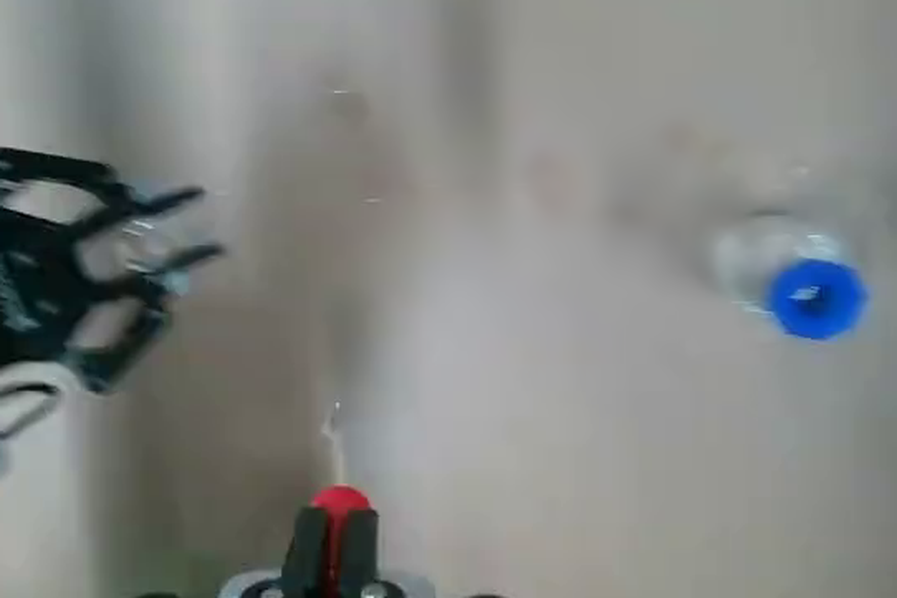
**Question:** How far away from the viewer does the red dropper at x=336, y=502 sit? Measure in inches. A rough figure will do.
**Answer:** 6 in

